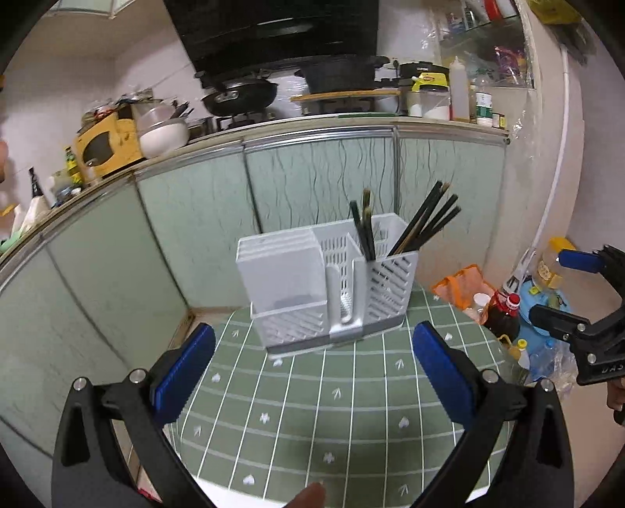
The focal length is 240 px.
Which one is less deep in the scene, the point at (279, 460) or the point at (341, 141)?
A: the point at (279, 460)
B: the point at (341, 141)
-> A
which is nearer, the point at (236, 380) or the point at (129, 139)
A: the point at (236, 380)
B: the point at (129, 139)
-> A
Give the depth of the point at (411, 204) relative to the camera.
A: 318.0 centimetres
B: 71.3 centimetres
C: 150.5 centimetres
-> B
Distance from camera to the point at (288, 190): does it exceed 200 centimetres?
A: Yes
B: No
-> B
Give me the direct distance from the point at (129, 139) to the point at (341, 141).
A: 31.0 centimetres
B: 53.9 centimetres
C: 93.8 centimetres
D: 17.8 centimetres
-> C
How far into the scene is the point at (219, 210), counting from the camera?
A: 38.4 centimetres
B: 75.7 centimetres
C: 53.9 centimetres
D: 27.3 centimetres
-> B
